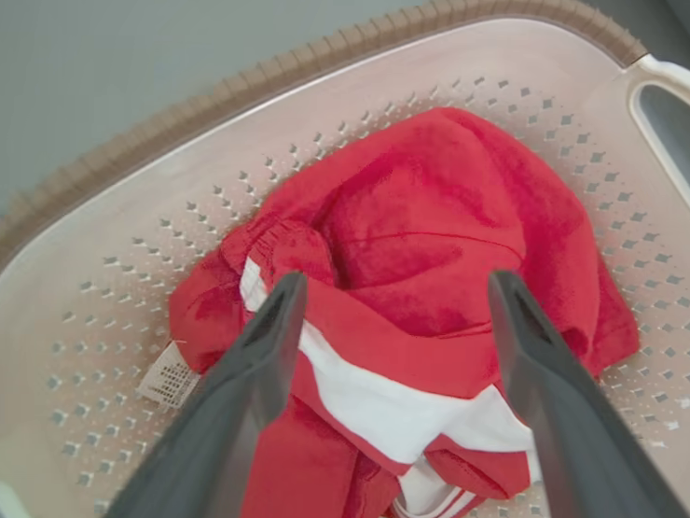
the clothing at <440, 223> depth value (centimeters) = 19
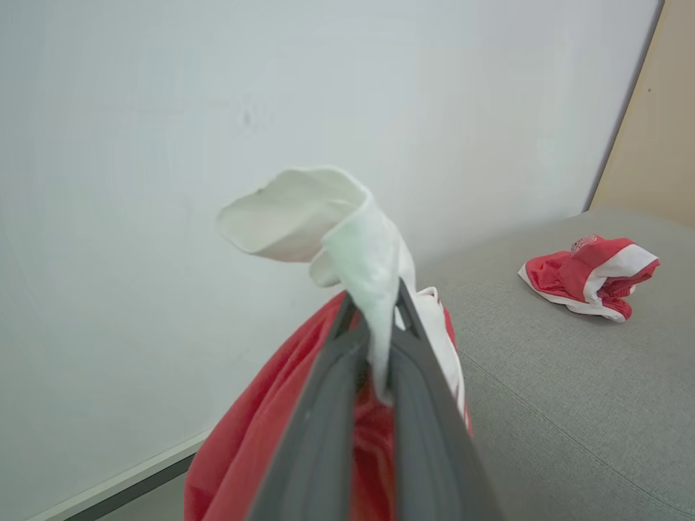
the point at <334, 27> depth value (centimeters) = 50
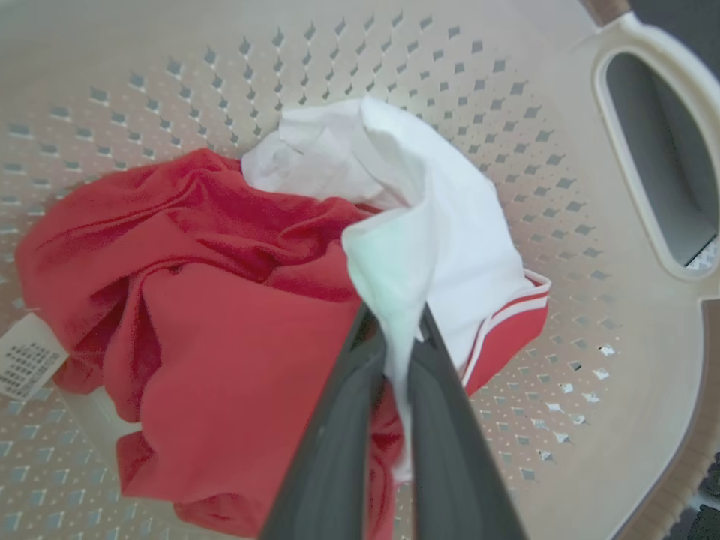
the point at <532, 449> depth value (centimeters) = 17
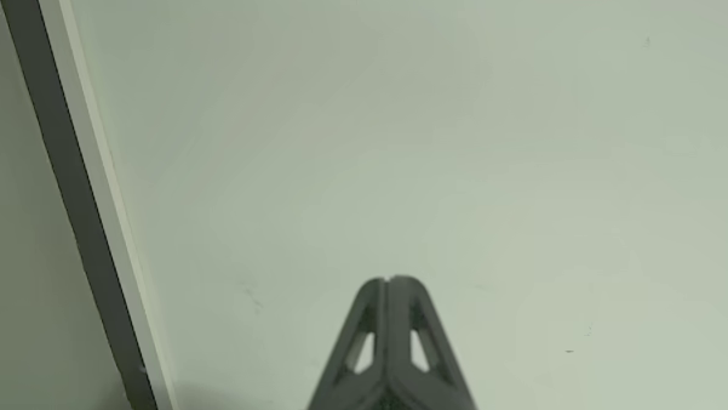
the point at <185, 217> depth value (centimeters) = 70
